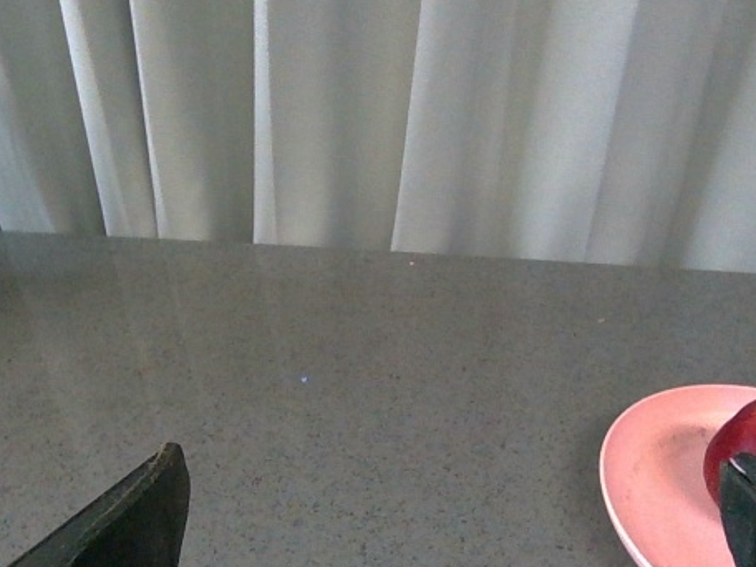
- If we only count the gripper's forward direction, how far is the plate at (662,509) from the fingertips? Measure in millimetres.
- 218 mm.
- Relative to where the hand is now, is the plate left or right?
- Right.
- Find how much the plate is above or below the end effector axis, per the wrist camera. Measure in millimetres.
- 227 mm down.
